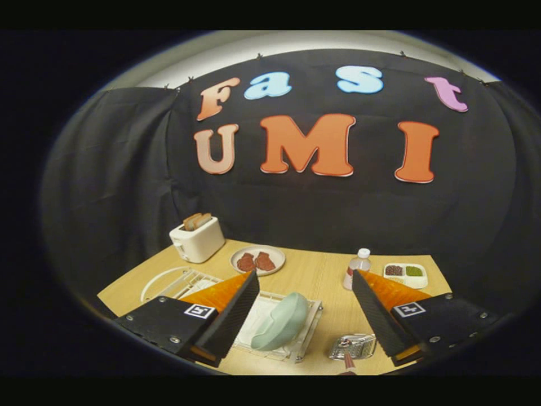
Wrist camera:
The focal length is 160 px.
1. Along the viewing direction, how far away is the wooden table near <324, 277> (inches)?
approximately 18.6 in
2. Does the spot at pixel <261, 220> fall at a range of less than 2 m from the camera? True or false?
true
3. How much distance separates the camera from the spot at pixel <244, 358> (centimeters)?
approximately 21.8 cm
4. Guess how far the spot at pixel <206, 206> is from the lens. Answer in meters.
approximately 0.848 m
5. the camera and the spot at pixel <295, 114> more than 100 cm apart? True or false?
false
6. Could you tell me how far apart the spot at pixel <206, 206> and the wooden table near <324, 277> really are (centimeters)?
approximately 70.2 cm
